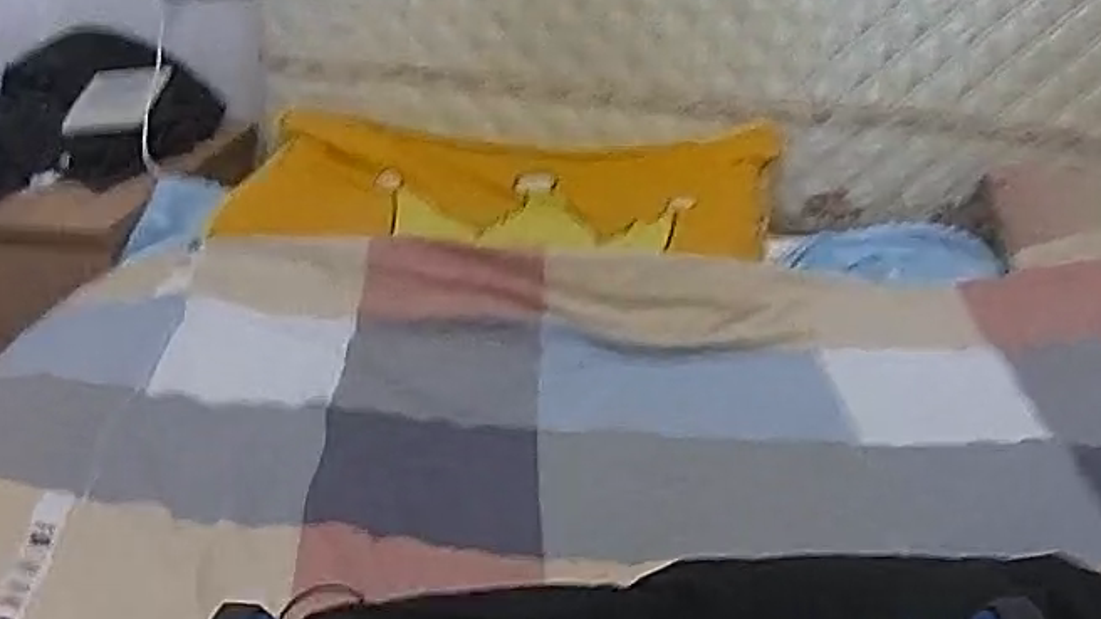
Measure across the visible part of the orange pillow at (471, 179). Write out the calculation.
Real size ≈ 60.6 cm
Endpoints: (256, 171), (768, 192)
Size in the image = √((768 − 256)² + (192 − 171)²) = 512 px
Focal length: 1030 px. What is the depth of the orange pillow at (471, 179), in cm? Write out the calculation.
Distance from the camera = focal length × real size / size in the image = 1030 × 60.6 / 512 = 121.9 cm
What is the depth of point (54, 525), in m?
0.67
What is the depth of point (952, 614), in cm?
43.7
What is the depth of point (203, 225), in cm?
109.1
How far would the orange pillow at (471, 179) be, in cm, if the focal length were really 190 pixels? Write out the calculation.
Distance from the camera = focal length × real size / size in the image = 190 × 60.6 / 512 = 22.5 cm
